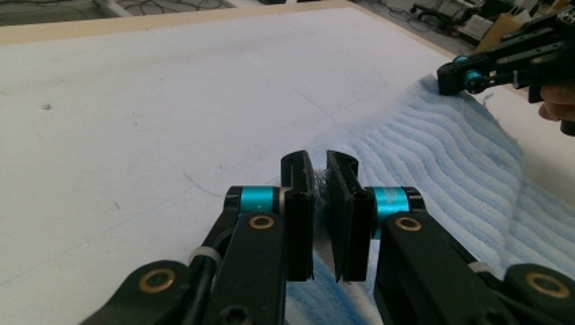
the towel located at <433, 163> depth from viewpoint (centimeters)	22.2
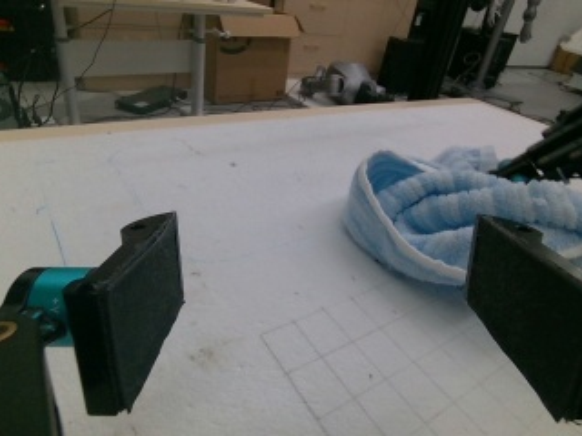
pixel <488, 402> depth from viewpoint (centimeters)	17.6
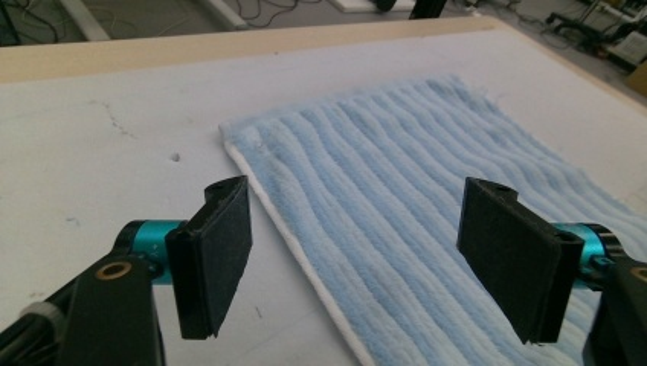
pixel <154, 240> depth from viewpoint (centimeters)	7.5
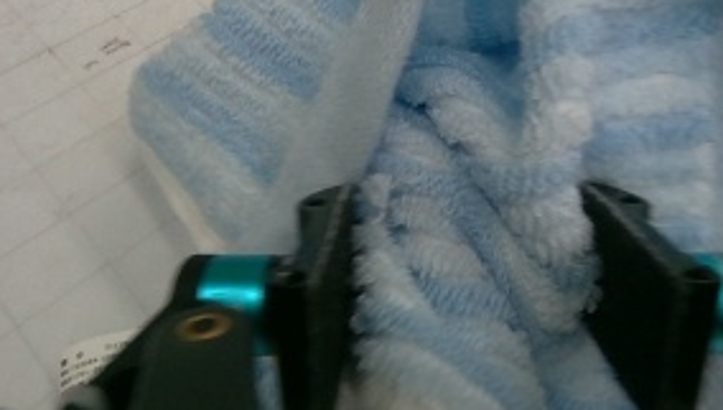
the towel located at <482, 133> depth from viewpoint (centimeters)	11.0
